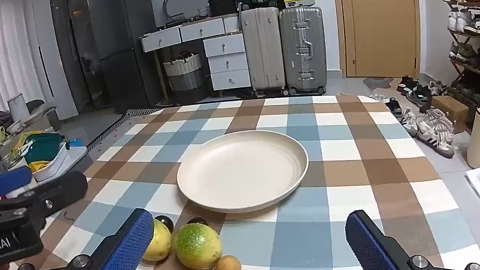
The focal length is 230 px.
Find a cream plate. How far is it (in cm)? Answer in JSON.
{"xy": [243, 171], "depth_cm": 36.4}
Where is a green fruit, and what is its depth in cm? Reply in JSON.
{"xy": [197, 245], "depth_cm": 20.4}
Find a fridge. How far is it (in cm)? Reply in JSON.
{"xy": [121, 11], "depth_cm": 167.0}
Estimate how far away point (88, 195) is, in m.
0.359
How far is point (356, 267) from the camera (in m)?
0.198
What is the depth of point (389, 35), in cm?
189.6
